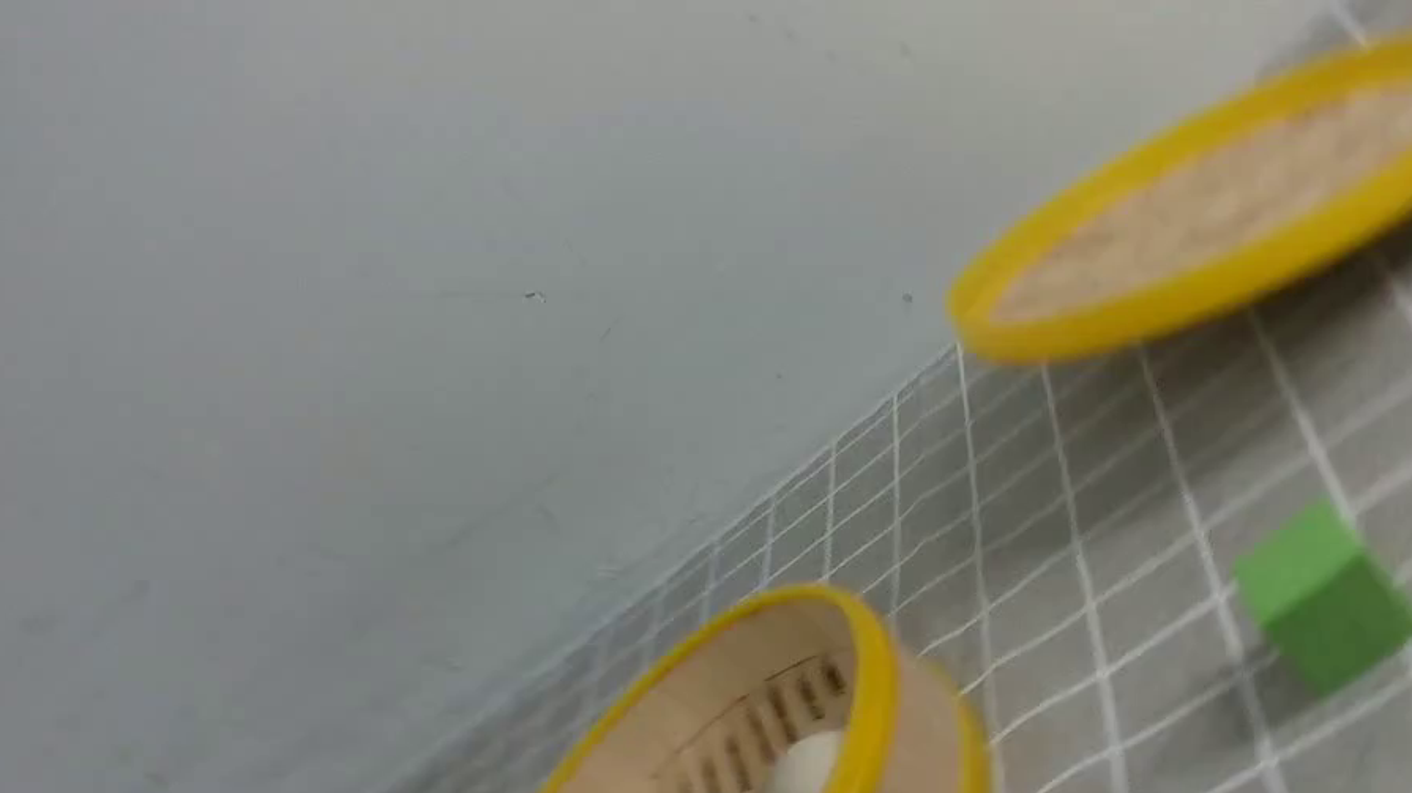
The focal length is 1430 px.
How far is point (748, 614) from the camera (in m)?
0.596
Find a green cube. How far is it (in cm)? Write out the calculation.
Pixel: (1324, 601)
Edges: (1274, 533), (1373, 666)
Apparent span = sqrt((1373 - 1274)^2 + (666 - 533)^2) = 166 px
True span ≈ 4.7 cm
Distance from the camera = focal length * true span / apparent span = 1430 * 4.7 / 166 = 40.5 cm
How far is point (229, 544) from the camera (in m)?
0.929
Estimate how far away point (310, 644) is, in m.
0.977
